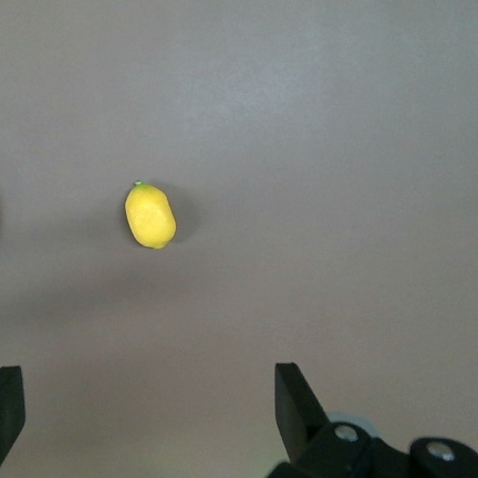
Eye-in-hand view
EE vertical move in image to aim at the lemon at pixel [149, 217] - up
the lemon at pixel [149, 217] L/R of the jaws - left
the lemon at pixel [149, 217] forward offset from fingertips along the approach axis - 38.3 cm
